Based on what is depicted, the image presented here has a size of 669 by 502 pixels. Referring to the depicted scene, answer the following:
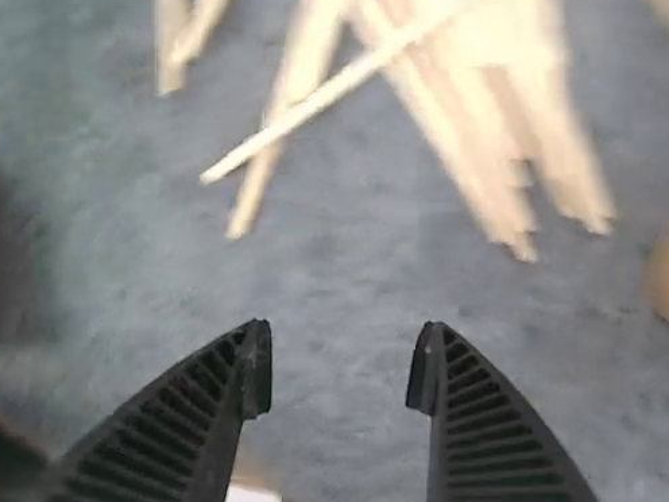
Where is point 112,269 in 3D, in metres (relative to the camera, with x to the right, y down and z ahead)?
(-0.087, 0.007, 0.236)

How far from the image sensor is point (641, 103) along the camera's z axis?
0.771 feet

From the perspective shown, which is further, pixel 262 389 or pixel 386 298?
pixel 386 298

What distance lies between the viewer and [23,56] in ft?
0.70

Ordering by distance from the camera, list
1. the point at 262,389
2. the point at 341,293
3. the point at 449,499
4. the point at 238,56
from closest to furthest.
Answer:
the point at 449,499
the point at 262,389
the point at 238,56
the point at 341,293

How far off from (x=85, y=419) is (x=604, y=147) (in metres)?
0.24

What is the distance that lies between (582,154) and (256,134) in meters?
0.12

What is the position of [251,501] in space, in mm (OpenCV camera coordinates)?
(-36, 107, 262)

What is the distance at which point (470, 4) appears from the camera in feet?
0.71

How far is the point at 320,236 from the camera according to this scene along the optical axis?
0.24 meters

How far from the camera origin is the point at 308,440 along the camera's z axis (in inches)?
10.21

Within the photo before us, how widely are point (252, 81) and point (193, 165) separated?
3.8 centimetres

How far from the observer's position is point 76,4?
0.21 metres

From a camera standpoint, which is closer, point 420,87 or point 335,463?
point 420,87

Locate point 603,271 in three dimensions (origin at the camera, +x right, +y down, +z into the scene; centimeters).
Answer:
(10.9, 0.8, 25.1)

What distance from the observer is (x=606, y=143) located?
0.780ft

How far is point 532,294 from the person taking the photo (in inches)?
9.90

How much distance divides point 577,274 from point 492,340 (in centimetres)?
4.3

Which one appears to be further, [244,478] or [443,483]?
[244,478]

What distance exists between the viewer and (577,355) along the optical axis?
0.853 feet

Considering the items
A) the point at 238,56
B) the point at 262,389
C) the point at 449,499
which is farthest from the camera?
the point at 238,56

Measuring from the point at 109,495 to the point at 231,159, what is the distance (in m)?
0.16
